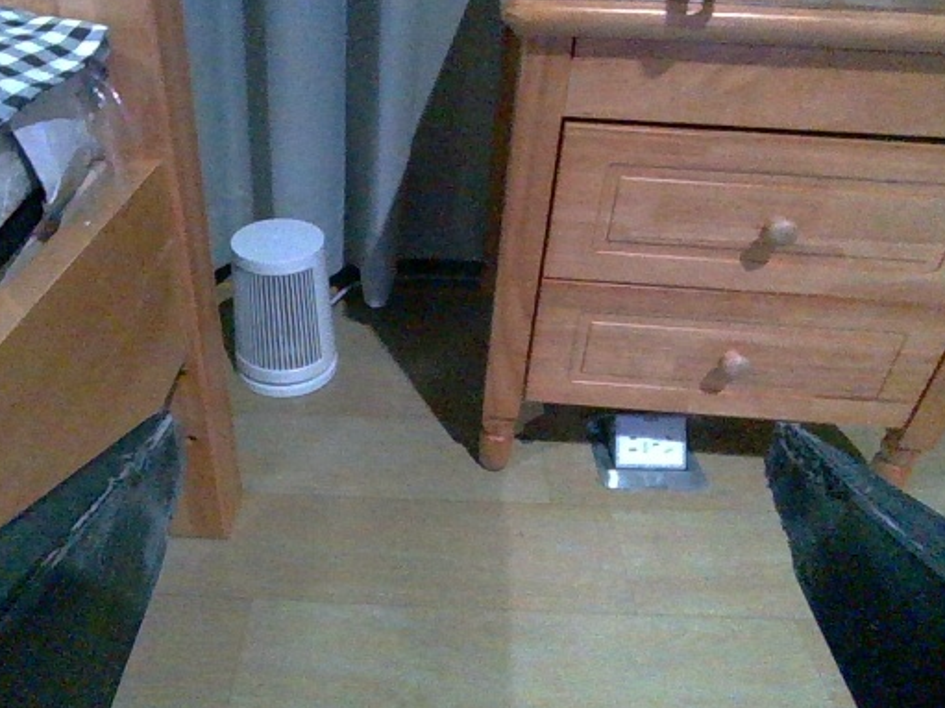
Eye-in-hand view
Is the small box at (648, 446) found to the left or right of the small white ribbed cylinder in this wrist-cam image?
right

The gripper's maximum opening is 2 in. Is the small white ribbed cylinder narrow enough to go between the fingers? Answer yes or no.
no

On the screen, which way vertically is the small box at (648, 446) from the small white ribbed cylinder? Up or down?
down

